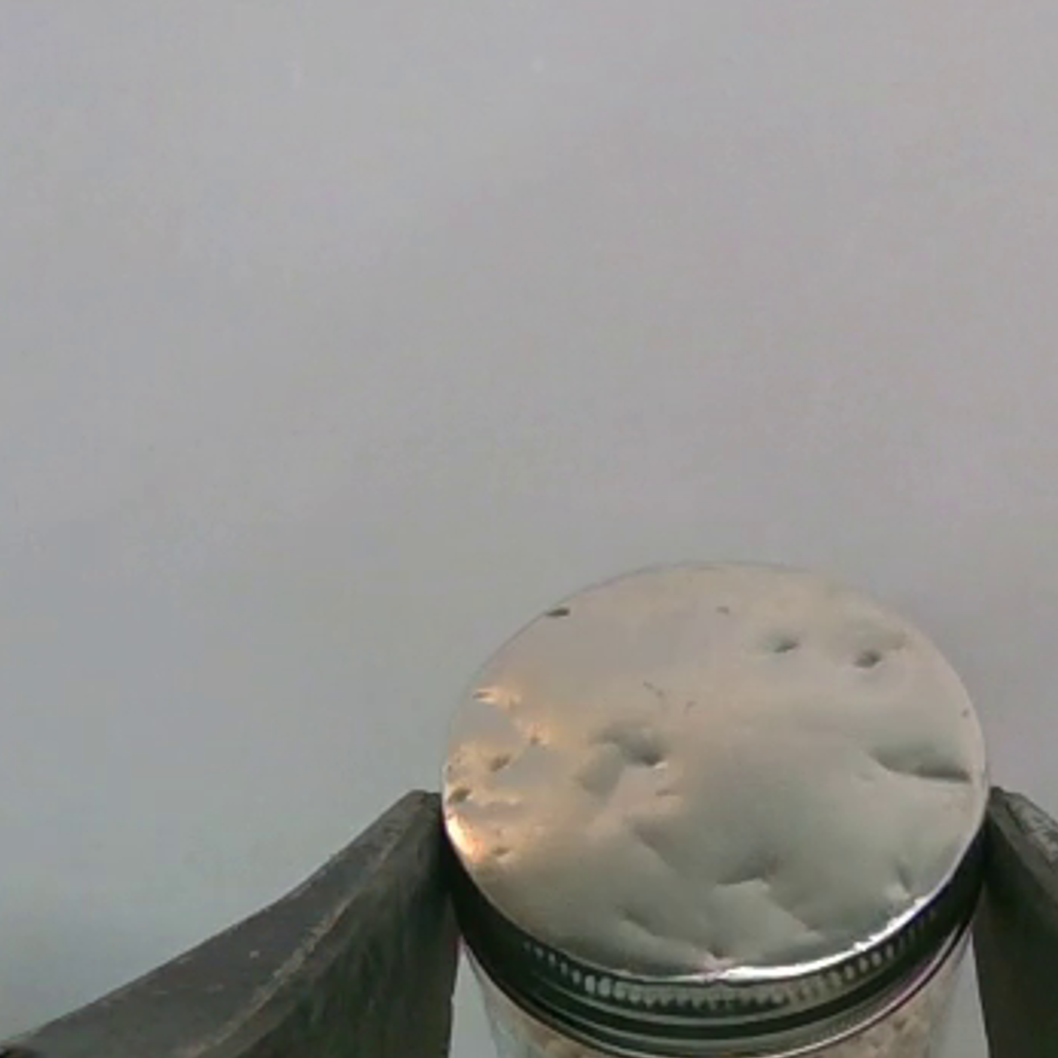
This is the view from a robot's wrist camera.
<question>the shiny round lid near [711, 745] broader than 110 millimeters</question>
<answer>No</answer>
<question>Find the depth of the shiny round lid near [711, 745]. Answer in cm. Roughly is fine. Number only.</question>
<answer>14</answer>
